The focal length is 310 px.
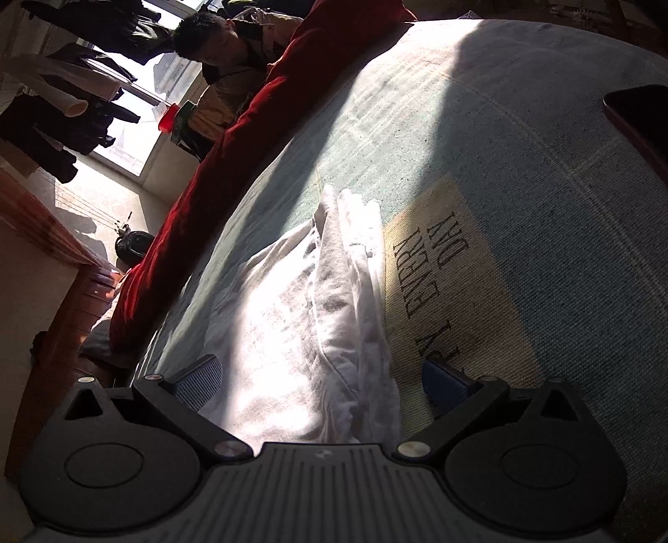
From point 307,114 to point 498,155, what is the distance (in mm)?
544

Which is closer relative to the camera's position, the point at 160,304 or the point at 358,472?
the point at 358,472

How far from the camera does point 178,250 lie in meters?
0.867

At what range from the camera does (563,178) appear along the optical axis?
0.376ft

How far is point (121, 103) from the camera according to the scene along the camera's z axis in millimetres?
1841

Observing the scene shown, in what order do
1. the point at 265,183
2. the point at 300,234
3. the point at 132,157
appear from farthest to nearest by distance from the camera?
the point at 132,157
the point at 265,183
the point at 300,234

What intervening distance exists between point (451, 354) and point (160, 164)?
2.886 m

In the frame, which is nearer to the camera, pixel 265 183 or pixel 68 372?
pixel 265 183

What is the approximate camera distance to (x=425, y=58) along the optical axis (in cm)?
29.3

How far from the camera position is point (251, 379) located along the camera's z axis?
233 mm

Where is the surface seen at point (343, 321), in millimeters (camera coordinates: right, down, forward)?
(11, 19, 171)

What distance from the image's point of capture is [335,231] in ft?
0.644

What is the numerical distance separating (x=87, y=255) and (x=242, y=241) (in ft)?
6.123

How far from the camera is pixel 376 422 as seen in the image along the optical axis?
13.2cm

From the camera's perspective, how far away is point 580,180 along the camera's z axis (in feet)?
0.350

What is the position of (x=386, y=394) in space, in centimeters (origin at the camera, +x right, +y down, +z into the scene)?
(2.9, 5.0, 13.7)

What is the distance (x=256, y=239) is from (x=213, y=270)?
18.3 cm

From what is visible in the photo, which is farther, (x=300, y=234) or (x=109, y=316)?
(x=109, y=316)

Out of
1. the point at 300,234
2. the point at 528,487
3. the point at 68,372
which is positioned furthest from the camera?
the point at 68,372

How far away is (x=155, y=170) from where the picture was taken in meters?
2.370

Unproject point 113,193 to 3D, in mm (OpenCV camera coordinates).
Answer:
(-1842, -824, 2187)

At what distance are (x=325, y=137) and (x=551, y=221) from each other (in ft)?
1.210

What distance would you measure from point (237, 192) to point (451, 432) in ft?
2.562
